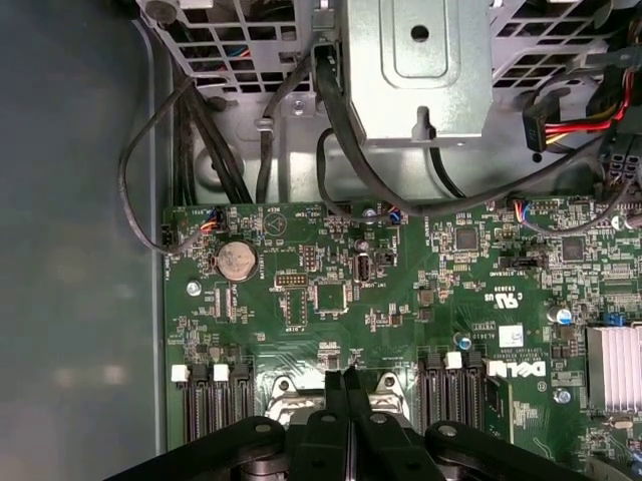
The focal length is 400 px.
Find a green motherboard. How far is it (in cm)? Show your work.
Pixel: (464, 310)
Endpoints: (165, 335), (586, 335)
Size in the image = 586 - 165 = 421 px
True size ≈ 22.6 cm
Distance = focal length · true size / size in the image = 400 · 22.6 / 421 = 21.5 cm
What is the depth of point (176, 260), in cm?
21.1
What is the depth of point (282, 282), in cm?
21.1
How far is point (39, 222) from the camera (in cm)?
12.0
